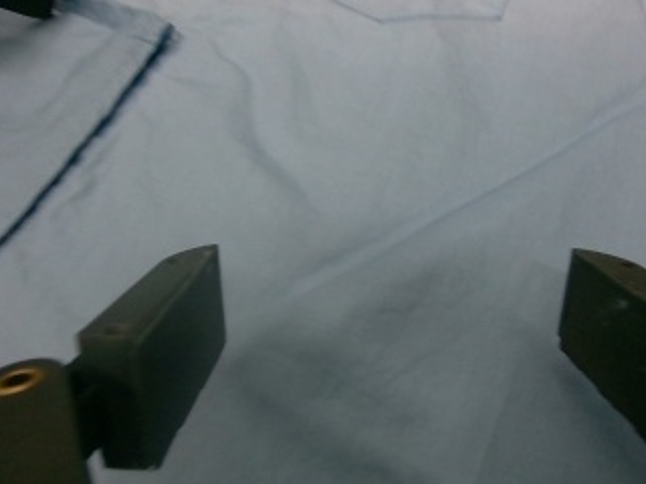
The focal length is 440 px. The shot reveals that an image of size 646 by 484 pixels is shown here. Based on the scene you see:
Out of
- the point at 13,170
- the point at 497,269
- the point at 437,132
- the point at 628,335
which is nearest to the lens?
the point at 628,335

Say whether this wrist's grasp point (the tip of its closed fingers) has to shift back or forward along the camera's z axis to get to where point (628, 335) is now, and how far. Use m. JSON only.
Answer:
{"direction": "back", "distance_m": 0.044}

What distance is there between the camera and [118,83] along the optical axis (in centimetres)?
18.2

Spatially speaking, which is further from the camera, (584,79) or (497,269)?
(584,79)

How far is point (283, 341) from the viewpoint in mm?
113

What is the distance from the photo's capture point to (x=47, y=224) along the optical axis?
0.487 ft

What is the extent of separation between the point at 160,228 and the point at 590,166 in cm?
13.1

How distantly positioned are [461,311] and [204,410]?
0.221 ft

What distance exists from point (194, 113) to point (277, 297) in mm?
85

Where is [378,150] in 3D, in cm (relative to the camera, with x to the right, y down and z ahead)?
(1.8, -3.0, 14.2)

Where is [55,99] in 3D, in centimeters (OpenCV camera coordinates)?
(-10.8, -5.8, 18.4)

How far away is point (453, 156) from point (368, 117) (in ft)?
0.11

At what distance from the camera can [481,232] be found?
11.9 cm

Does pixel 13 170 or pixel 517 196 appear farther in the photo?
pixel 13 170

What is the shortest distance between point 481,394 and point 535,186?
6.2 centimetres

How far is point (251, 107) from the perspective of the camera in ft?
0.53

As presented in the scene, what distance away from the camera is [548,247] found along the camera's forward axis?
11.3cm

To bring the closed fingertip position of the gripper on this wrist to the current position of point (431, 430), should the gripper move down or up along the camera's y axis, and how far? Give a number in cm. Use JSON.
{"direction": "down", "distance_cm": 3.6}

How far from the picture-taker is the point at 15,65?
0.20 metres

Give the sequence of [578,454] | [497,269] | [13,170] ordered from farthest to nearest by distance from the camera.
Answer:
[13,170]
[497,269]
[578,454]

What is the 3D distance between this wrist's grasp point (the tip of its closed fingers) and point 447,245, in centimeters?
2.0

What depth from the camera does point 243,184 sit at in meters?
0.14

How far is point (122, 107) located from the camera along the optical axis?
0.17m

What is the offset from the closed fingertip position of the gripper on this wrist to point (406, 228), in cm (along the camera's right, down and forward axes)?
(0.7, -1.0, 1.2)

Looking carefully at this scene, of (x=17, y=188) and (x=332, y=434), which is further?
(x=17, y=188)

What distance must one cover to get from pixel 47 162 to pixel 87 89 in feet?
0.12

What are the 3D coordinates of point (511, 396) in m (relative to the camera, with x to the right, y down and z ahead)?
(0.043, 0.035, 0.097)
